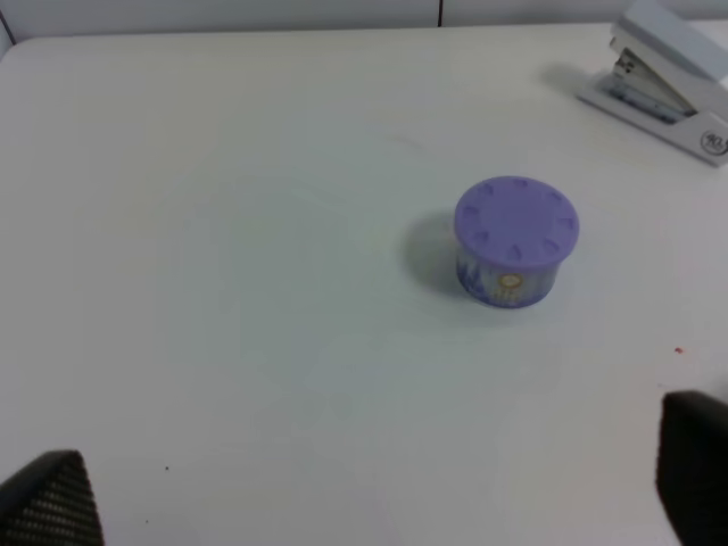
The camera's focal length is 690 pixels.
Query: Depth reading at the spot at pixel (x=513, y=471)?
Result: about 36.1 centimetres
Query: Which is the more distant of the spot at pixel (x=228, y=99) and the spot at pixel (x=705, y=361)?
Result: the spot at pixel (x=228, y=99)
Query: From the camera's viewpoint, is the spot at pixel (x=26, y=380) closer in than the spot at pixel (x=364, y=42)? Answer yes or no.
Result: yes
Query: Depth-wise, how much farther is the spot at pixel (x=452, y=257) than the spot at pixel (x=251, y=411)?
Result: about 7.2 centimetres
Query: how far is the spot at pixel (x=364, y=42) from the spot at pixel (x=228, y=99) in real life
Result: about 14.2 centimetres
